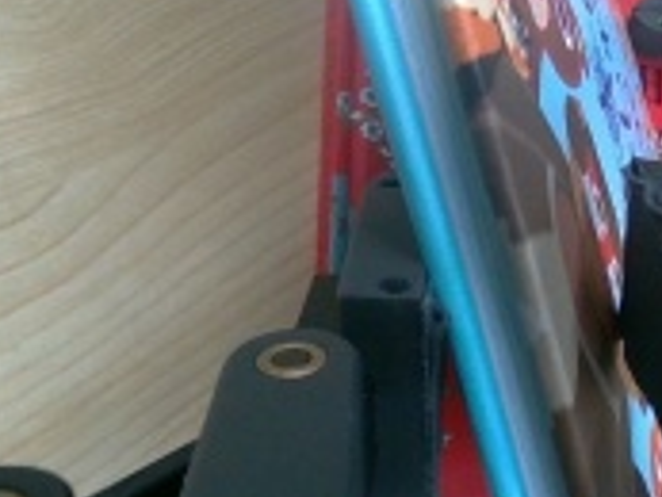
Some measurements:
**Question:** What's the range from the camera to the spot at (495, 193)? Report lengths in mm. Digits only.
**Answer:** 75

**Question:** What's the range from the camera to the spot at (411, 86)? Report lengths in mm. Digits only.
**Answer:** 72

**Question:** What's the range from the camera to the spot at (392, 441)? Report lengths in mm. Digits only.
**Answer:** 84

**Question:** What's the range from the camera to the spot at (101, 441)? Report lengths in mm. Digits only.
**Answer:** 226

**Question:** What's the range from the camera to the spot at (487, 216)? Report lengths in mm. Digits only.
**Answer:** 75

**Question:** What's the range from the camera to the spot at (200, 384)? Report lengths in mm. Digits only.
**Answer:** 238

